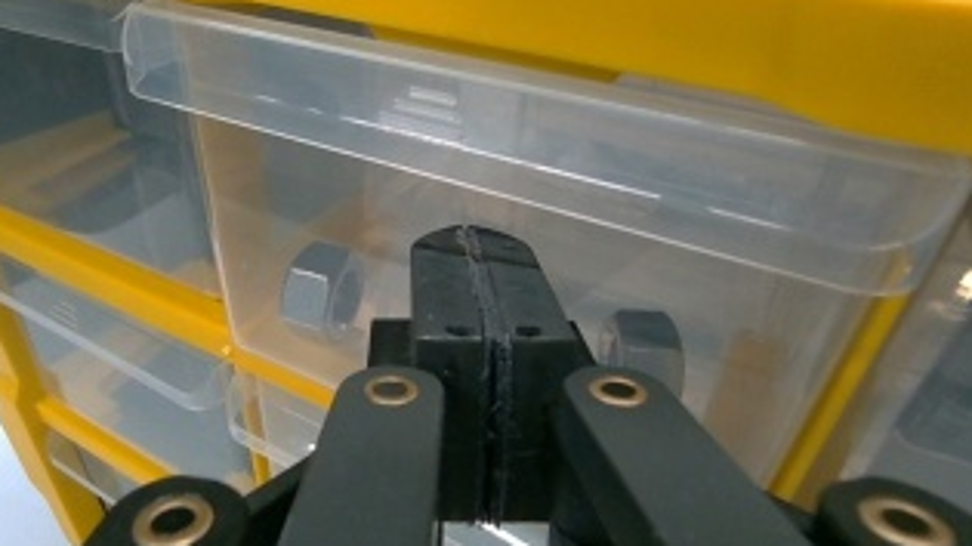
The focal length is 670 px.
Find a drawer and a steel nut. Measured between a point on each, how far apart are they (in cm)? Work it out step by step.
Drawer: at (75, 152), depth ≈ 17.7 cm
Steel nut: at (325, 273), depth ≈ 13.8 cm
Difference in the image plane ≈ 7.8 cm
Depth difference = 17.7 - 13.8 = 3.9 cm
Straight-line distance = √(difference in the image plane² + depth difference²) = √(7.8² + 3.9²) = 8.7 cm
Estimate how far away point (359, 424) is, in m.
0.068
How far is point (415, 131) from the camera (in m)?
0.088
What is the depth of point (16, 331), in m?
0.247
